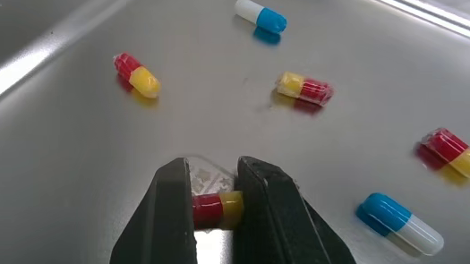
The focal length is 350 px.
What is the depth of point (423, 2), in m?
0.153
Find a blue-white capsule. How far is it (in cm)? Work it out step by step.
Position in the image: (269, 21)
Endpoints: (235, 3), (285, 28)
Span in pixels = √((285 − 235)² + (28 − 3)²) = 56 px
Physical span ≈ 2.3 cm
Depth = focal length × physical span / span in pixels = 350 × 2.3 / 56 = 14.4 cm
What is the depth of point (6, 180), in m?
0.095
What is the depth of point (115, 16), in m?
0.137
